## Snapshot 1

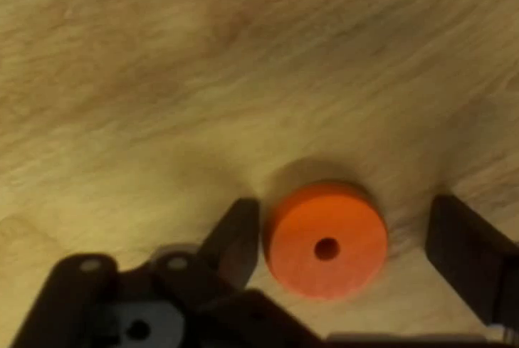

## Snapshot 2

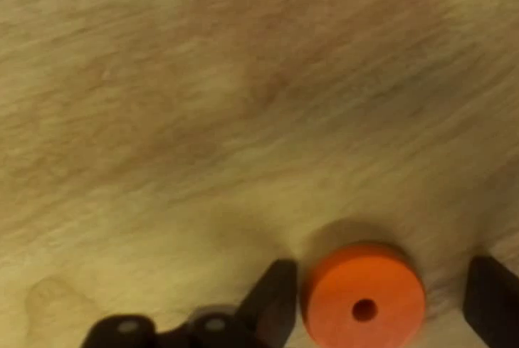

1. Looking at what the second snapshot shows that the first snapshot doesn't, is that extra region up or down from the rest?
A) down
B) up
B
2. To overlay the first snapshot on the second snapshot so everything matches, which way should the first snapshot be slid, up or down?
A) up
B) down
B
